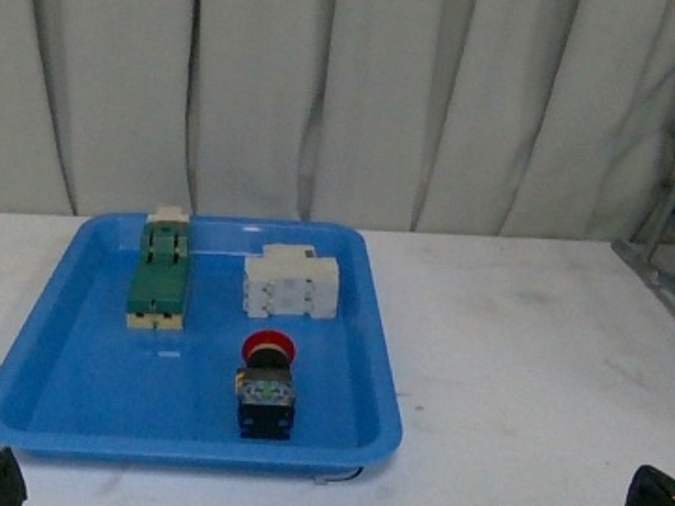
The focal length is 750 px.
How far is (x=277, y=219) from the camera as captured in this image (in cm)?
74.3

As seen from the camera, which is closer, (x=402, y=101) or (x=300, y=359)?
(x=300, y=359)

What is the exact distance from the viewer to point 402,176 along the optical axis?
732 millimetres

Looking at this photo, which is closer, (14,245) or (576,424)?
(576,424)

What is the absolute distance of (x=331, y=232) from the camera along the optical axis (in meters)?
0.686

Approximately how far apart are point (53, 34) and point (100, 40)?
47 millimetres

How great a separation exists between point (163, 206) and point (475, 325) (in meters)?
0.320

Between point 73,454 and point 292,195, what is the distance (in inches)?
15.00

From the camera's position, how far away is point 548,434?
0.515 metres

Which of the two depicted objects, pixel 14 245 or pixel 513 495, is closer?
pixel 513 495

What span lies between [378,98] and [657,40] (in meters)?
0.237

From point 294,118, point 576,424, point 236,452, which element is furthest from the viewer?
point 294,118

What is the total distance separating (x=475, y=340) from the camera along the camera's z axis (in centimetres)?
60.9

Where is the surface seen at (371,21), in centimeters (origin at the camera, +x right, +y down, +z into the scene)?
(2.6, -19.4, 64.7)

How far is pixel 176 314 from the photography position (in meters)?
0.565

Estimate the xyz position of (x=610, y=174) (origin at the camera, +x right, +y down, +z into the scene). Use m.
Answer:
(0.255, -0.073, 0.747)

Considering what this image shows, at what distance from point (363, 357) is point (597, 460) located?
0.540 feet

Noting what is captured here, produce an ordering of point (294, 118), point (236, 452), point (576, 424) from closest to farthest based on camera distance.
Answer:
1. point (236, 452)
2. point (576, 424)
3. point (294, 118)

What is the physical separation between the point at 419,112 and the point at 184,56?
21.7 centimetres

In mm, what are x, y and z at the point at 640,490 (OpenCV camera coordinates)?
(39, 31, 100)

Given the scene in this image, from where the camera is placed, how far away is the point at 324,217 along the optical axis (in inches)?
29.51

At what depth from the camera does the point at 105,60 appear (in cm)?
64.7

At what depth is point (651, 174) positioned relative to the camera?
0.749m
